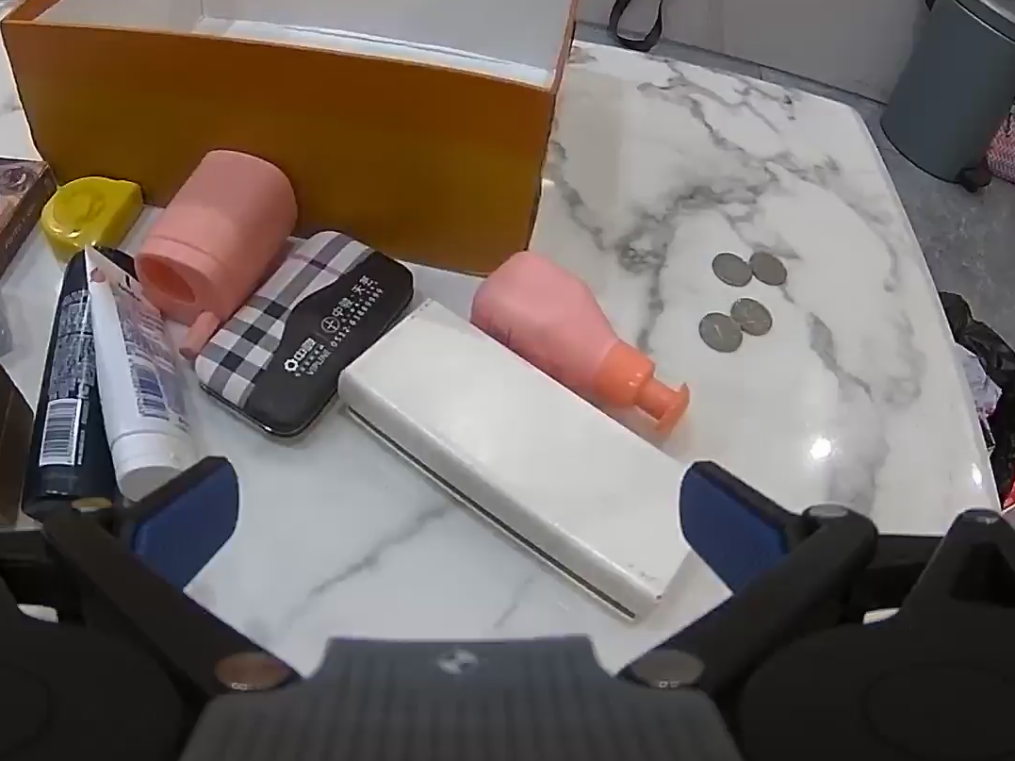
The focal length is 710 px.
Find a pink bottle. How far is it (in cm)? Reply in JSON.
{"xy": [532, 304], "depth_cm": 29.3}
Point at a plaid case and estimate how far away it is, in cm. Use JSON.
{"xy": [245, 341], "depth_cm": 29.0}
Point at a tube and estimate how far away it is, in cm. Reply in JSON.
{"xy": [151, 439], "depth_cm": 23.8}
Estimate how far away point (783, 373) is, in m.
0.332
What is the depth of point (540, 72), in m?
0.479
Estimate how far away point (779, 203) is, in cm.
42.0
